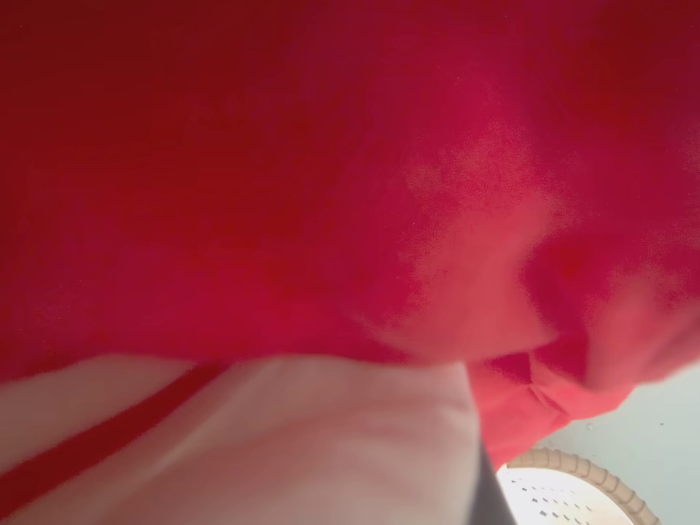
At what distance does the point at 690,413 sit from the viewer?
0.318 meters

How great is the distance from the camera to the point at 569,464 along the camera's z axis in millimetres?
196

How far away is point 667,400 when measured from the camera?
0.327 m

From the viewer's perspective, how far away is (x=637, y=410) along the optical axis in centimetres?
32.9

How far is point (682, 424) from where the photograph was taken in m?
0.316

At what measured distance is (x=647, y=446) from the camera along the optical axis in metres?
0.314

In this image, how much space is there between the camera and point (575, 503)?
0.711 feet

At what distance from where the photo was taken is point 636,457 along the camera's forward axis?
0.312 metres
